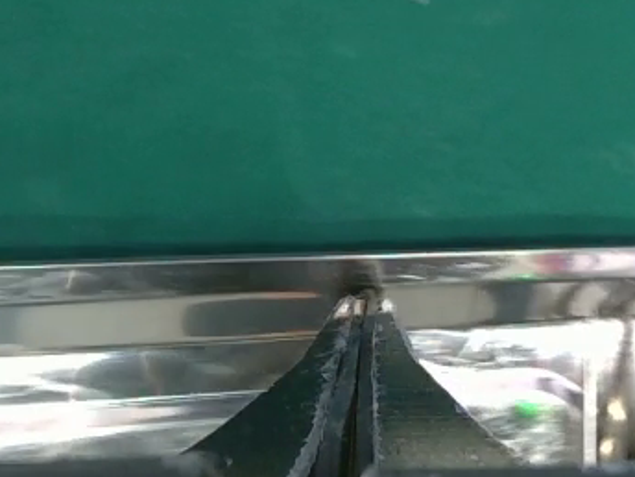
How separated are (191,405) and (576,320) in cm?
9.0

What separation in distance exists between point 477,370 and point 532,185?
0.045 meters

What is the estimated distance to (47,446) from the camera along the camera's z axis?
159mm

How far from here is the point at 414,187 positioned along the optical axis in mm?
153

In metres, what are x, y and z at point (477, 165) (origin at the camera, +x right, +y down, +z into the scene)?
(0.035, -0.016, 0.153)

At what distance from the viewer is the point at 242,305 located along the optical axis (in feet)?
0.507

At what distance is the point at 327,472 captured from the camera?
72mm

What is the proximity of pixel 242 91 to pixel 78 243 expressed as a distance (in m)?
0.044

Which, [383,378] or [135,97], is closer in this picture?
[383,378]

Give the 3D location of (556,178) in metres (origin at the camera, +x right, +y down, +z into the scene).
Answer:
(0.054, -0.013, 0.157)

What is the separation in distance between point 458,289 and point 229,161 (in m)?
0.058

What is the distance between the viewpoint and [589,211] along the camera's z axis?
16.0cm

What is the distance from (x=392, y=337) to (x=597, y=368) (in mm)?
80

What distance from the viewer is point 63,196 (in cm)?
14.4

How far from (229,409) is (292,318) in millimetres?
24

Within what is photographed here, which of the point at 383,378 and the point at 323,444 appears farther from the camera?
the point at 383,378

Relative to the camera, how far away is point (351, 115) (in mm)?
147

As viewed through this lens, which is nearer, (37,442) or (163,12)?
(163,12)

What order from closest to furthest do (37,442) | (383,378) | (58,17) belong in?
(383,378), (58,17), (37,442)

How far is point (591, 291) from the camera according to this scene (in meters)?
0.166

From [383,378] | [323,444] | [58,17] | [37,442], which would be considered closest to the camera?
[323,444]

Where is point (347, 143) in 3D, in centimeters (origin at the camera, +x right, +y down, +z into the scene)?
(0.6, -2.0, 14.8)

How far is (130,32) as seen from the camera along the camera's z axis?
0.137 metres
